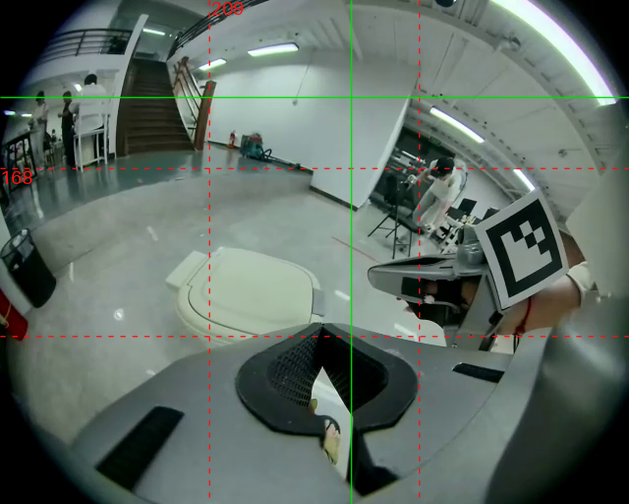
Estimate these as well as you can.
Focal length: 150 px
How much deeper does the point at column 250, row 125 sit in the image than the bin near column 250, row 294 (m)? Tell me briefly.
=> Looks like 2.31 m.
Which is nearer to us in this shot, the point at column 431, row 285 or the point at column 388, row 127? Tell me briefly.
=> Closer: the point at column 431, row 285
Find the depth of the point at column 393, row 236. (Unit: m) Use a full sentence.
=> The camera is 2.16 m from the point at column 393, row 236.
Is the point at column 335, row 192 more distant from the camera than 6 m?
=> No
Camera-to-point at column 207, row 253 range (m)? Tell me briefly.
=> About 0.75 m.
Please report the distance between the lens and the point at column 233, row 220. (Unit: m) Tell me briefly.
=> Depth: 1.08 m.
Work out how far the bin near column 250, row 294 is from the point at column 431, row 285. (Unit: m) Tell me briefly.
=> Around 0.27 m, point to point.
